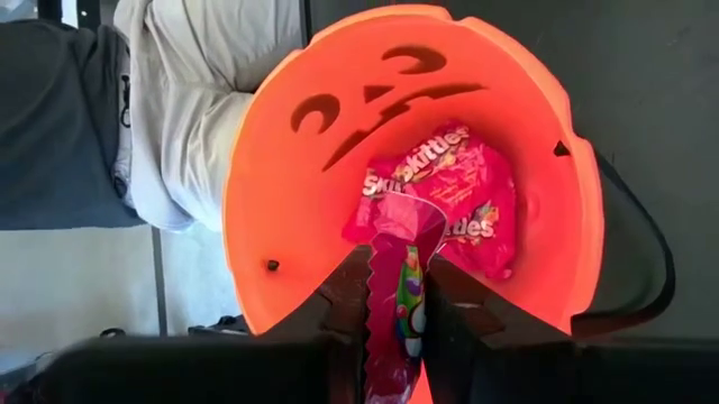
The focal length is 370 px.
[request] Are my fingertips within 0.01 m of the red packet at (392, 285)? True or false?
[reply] false
